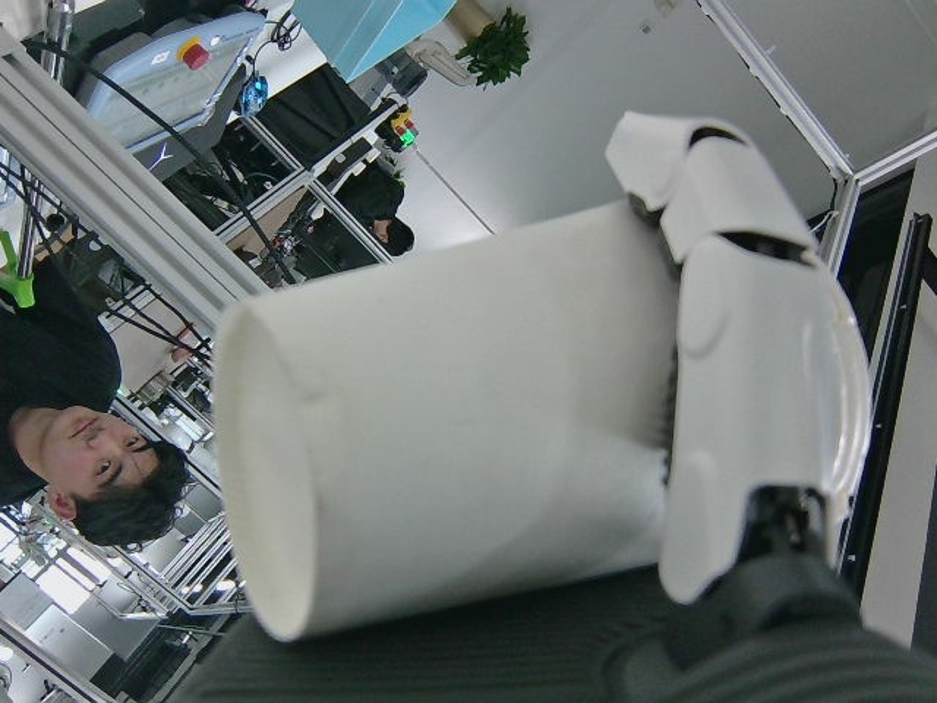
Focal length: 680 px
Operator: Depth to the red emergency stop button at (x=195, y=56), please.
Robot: 787 mm or so.
